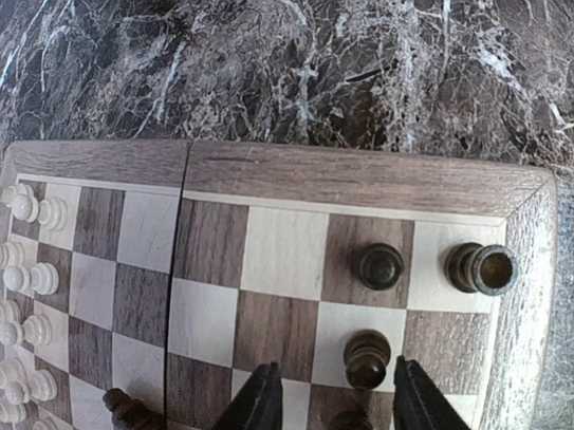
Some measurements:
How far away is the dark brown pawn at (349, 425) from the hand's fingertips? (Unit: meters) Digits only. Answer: 0.029
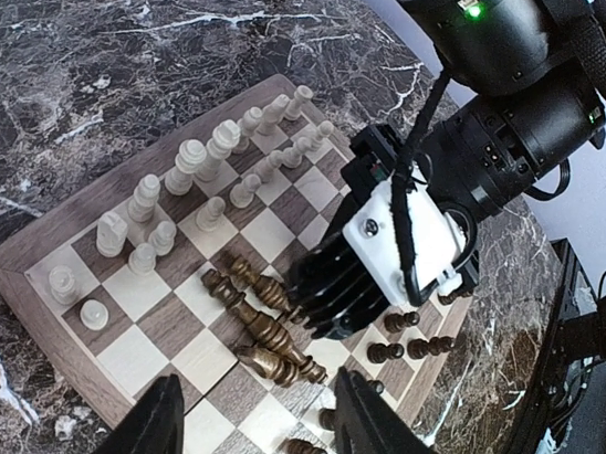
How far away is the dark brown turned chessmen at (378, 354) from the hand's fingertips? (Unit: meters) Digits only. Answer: 0.184
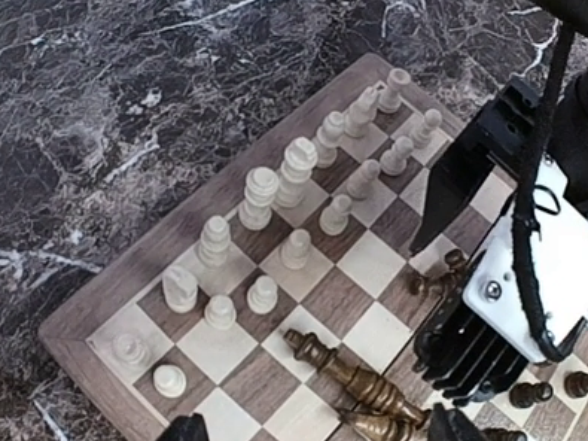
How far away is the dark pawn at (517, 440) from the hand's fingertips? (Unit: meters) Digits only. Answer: 0.187
